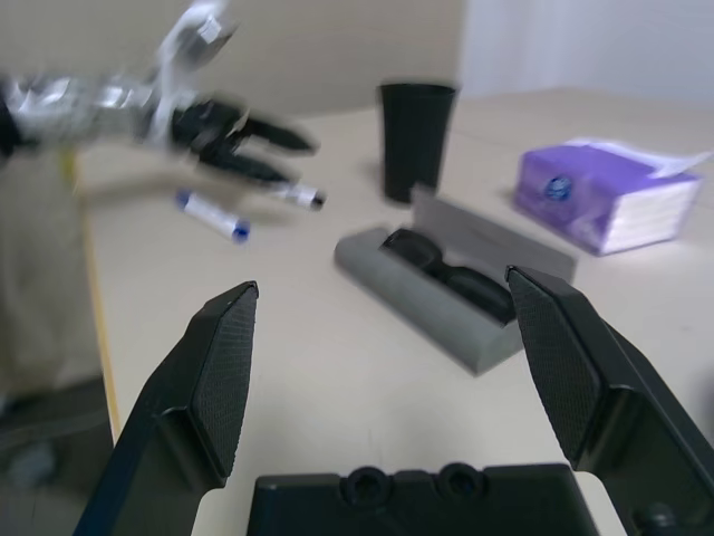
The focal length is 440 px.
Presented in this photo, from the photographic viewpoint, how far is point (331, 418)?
236mm

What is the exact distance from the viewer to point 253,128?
42.6 centimetres

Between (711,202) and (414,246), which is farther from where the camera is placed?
(711,202)

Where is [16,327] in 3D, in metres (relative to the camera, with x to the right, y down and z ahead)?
(-0.803, 0.146, 1.035)

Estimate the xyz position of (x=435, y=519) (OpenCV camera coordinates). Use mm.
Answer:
(11, 33, 56)

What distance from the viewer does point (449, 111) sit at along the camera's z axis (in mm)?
425

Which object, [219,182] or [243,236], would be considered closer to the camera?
[243,236]

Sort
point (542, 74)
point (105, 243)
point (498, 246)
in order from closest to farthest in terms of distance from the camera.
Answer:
point (498, 246)
point (105, 243)
point (542, 74)

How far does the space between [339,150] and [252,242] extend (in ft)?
0.993

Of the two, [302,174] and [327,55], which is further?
[327,55]

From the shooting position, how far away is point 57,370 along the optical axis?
1.128 meters

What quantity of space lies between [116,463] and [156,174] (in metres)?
0.548

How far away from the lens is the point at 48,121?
0.374 metres

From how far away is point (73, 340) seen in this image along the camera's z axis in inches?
44.23

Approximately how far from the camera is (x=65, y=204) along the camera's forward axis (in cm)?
100.0

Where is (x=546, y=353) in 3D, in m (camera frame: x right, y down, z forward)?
(0.045, 0.020, 0.100)

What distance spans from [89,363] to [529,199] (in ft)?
3.924

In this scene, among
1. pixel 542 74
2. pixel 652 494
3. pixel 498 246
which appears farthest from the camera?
pixel 542 74

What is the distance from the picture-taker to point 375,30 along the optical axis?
1239 millimetres

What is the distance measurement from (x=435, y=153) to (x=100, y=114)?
315mm

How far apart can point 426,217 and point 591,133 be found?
527mm

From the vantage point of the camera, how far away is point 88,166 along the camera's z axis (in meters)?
0.573

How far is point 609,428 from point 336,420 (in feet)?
0.574
